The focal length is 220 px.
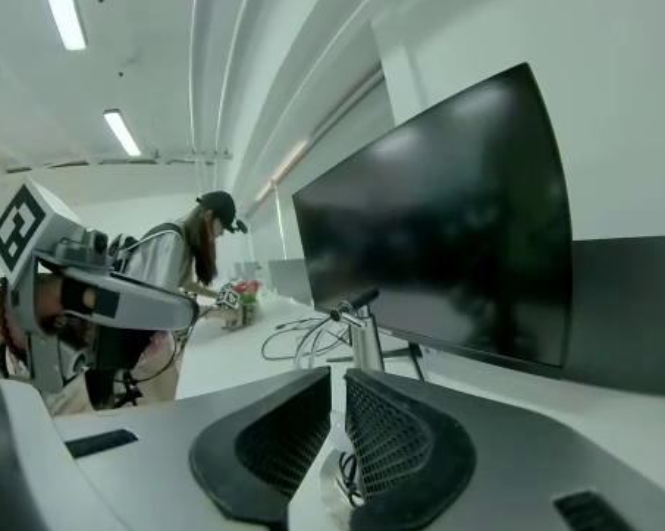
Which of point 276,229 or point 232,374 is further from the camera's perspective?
point 276,229

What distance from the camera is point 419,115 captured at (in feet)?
0.853

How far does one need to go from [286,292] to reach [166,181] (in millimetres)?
3715

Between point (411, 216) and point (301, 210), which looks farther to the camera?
point (301, 210)

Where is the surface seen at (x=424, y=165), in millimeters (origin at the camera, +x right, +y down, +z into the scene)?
(127, -138, 274)

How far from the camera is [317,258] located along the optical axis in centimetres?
58.7

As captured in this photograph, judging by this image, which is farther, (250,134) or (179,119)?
(179,119)

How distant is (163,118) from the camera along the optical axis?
2.226 metres

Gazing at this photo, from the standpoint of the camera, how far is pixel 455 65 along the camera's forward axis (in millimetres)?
361

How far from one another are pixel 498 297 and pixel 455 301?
62 millimetres

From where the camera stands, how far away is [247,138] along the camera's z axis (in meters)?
1.556

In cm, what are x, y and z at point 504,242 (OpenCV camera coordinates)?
(19.6, -2.4, 21.4)

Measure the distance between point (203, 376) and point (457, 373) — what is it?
2.012 ft

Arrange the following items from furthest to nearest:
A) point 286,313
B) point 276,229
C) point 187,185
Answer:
point 187,185 → point 276,229 → point 286,313

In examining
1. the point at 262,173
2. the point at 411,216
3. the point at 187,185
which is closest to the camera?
the point at 411,216

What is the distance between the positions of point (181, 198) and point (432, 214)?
14.334 feet

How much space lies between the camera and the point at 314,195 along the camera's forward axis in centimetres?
53.0

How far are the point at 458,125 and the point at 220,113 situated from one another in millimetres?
1505

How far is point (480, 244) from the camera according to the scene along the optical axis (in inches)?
9.37

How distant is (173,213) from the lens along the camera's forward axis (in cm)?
337.3

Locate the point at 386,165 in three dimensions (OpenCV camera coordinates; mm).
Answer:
(87, -161, 328)

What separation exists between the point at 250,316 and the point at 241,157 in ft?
5.105

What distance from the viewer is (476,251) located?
24.5 cm
